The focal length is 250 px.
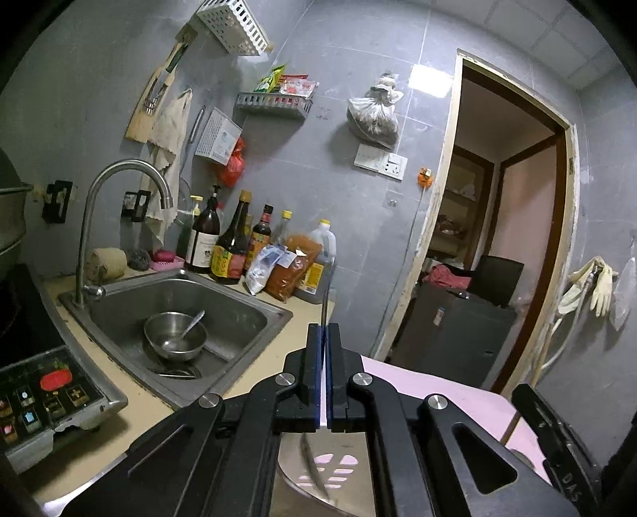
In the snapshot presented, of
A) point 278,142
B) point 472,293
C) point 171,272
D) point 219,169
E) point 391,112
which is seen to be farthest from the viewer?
point 472,293

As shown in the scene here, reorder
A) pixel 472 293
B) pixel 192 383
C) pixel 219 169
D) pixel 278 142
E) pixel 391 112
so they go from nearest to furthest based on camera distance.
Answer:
1. pixel 192 383
2. pixel 391 112
3. pixel 219 169
4. pixel 278 142
5. pixel 472 293

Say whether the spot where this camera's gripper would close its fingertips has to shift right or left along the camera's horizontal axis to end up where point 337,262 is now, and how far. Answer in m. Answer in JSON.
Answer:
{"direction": "right", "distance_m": 0.060}

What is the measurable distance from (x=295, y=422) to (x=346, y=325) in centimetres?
79.0

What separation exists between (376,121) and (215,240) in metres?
0.612

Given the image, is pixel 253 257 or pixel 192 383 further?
pixel 253 257

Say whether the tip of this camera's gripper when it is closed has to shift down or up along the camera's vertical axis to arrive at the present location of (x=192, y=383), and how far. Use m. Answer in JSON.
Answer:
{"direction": "down", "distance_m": 0.112}

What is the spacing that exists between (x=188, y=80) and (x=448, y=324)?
1.476 metres

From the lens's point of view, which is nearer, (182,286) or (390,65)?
(182,286)

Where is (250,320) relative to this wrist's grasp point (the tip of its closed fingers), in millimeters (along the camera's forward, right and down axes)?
(449, -172, 95)

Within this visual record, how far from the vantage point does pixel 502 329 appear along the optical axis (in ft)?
3.611

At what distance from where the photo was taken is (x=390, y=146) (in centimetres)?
72.9

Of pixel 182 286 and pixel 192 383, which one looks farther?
pixel 182 286

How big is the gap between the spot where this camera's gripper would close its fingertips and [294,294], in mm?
622

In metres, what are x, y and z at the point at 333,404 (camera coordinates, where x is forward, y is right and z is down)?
(0.072, 0.004, 0.045)

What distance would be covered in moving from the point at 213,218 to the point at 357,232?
456 mm

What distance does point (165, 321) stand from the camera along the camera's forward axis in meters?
0.527

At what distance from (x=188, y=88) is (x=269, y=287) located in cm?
63.3

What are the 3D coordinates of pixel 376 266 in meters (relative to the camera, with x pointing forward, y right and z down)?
(0.800, 0.189, -0.007)

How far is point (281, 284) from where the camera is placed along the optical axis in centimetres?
68.3

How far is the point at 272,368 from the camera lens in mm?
358

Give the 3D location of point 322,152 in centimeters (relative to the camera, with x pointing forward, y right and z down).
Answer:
(77.6, 0.8, -39.9)

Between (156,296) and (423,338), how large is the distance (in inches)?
53.00

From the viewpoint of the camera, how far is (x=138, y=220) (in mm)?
466

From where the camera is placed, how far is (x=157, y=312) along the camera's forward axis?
52.8cm

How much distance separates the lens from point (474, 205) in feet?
6.077

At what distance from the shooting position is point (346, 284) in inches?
32.24
